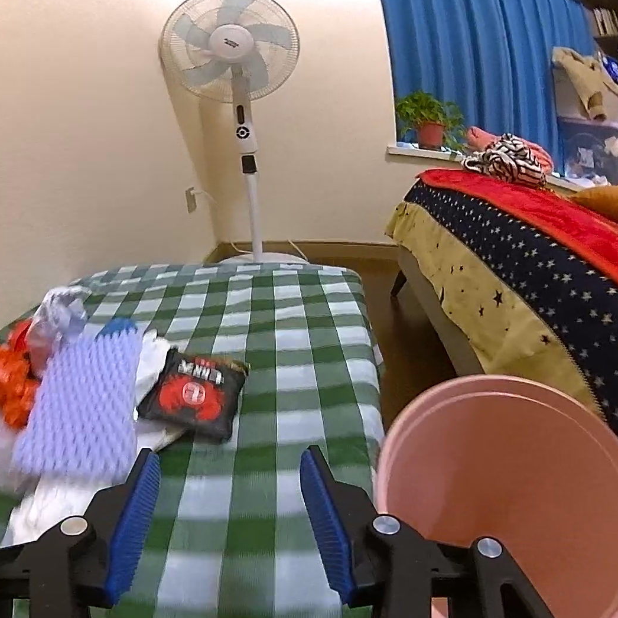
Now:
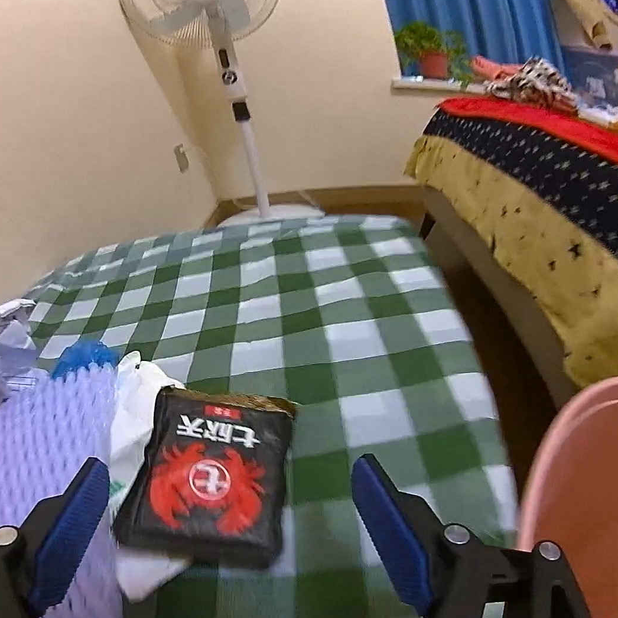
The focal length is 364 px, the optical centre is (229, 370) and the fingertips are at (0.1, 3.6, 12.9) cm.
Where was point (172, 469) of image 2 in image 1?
[173, 385]
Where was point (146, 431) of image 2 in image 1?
[158, 371]
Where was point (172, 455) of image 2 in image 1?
[173, 379]
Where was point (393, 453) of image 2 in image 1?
[302, 395]
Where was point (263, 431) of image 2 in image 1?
[227, 376]
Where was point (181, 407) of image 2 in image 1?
[181, 357]
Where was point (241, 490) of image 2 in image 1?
[210, 400]
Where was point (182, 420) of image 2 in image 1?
[182, 363]
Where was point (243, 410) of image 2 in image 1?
[217, 363]
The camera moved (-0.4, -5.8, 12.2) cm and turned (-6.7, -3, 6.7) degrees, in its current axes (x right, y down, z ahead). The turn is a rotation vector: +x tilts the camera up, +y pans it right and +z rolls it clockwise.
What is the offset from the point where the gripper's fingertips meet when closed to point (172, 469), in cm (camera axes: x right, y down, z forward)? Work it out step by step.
Match in image 1: (173, 385)
Lens distortion: small
Without the rotation = (173, 385) rotated by (6.7, 3, -6.7) degrees = (192, 348)
Parallax in y = 348 - 469 = -121 px
Pixels from centre = 348 - 370 = -22 px
Depth = (focal length * move down - pixels from centre * move ahead) / parallax = (364 * (-5.8) - (-22) * 12.2) / (-121) = (-2111.2 - (-268.4)) / (-121) = -1842.8 / (-121) = 15.2 cm
Right of the camera ≈ -2.4 cm
Down from the camera ≈ 4.3 cm
From the fingertips = (right, down, depth) - fingertips = (-2.4, 4.3, 15.2) - (0.1, 3.6, 12.9) = (-2.5, 0.7, 2.3) cm
Is that point where the fingertips would close? no
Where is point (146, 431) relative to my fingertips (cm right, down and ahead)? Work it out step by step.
Match in image 1: (158, 371)
Lens distortion: small
Without the rotation = (158, 371) rotated by (6.7, 3, -6.7) degrees = (175, 336)
Parallax in y = 336 - 431 = -95 px
Pixels from centre = 336 - 370 = -34 px
Depth = (focal length * move down - pixels from centre * move ahead) / parallax = (364 * (-5.8) - (-34) * 12.2) / (-95) = (-2111.2 - (-414.8)) / (-95) = -1696.4 / (-95) = 17.9 cm
Right of the camera ≈ -4.2 cm
Down from the camera ≈ 3.1 cm
From the fingertips = (right, down, depth) - fingertips = (-4.2, 3.1, 17.9) - (0.1, 3.6, 12.9) = (-4.3, -0.5, 5.0) cm
Is that point where the fingertips would close? no
